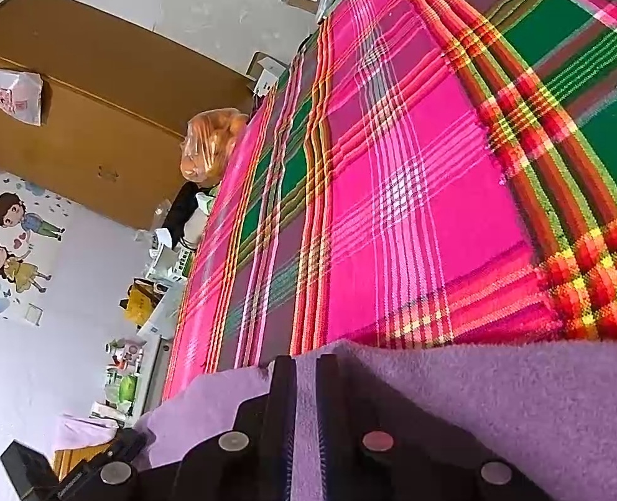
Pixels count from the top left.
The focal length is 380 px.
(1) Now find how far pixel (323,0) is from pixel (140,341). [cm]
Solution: 165.4 cm
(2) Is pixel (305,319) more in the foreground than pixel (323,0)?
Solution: yes
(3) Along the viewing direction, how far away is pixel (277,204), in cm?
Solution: 29.7 cm
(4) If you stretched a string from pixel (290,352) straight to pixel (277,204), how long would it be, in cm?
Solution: 14.1 cm
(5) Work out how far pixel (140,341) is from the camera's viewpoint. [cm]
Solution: 167.3 cm
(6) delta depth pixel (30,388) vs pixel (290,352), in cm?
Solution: 111.1 cm
